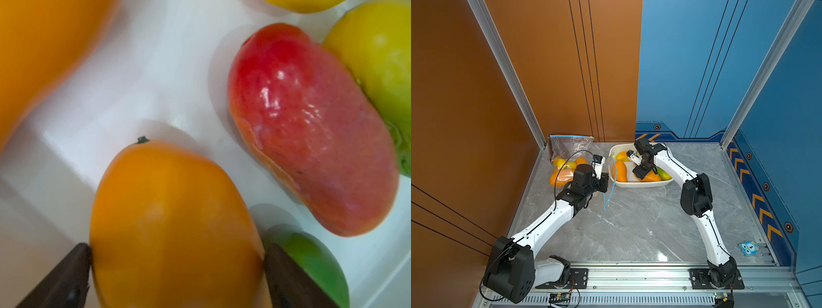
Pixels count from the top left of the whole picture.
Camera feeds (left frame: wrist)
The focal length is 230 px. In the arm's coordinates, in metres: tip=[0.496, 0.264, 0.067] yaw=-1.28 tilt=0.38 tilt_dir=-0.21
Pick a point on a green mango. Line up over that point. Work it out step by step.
Green mango: pixel (315, 264)
Where the gripper would land: (179, 255)
Error right in the image ≈ 0.076 m
Error up in the image ≈ -0.019 m
Image right, in the arm's axes = (cos(yaw), sin(yaw)) = (cos(-1.28), sin(-1.28)) = (0.287, -0.958)
Image up, in the arm's axes = (-sin(yaw), cos(yaw)) = (0.958, 0.287)
Move = error right × image right + error up × image up = 0.076 × (0.287, -0.958) + (-0.019) × (0.958, 0.287) = (0.004, -0.078) m
Target = tip + move = (0.496, 0.264) + (0.004, -0.078) = (0.500, 0.186) m
Length of the move = √(0.004² + (-0.078)²) = 0.078 m
Lined up to begin with (within 0.02 m)? 0.078 ≥ 0.02, so no
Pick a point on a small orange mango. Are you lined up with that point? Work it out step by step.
Small orange mango: pixel (168, 202)
Where the gripper would land: (179, 255)
Error right in the image ≈ -0.006 m
Error up in the image ≈ 0.026 m
Image right, in the arm's axes = (cos(yaw), sin(yaw)) = (cos(-1.28), sin(-1.28)) = (0.287, -0.958)
Image up, in the arm's axes = (-sin(yaw), cos(yaw)) = (0.958, 0.287)
Move = error right × image right + error up × image up = -0.006 × (0.287, -0.958) + 0.026 × (0.958, 0.287) = (0.023, 0.013) m
Target = tip + move = (0.496, 0.264) + (0.023, 0.013) = (0.519, 0.277) m
Length of the move = √(0.023² + 0.013²) = 0.026 m
Lined up (within 0.02 m)? 0.026 ≥ 0.02, so no
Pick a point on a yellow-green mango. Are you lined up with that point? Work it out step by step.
Yellow-green mango: pixel (407, 86)
Where the gripper would land: (179, 255)
Error right in the image ≈ 0.108 m
Error up in the image ≈ 0.067 m
Image right, in the arm's axes = (cos(yaw), sin(yaw)) = (cos(-1.28), sin(-1.28)) = (0.287, -0.958)
Image up, in the arm's axes = (-sin(yaw), cos(yaw)) = (0.958, 0.287)
Move = error right × image right + error up × image up = 0.108 × (0.287, -0.958) + 0.067 × (0.958, 0.287) = (0.095, -0.084) m
Target = tip + move = (0.496, 0.264) + (0.095, -0.084) = (0.591, 0.180) m
Length of the move = √(0.095² + (-0.084)²) = 0.127 m
Lined up (within 0.02 m)? 0.127 ≥ 0.02, so no
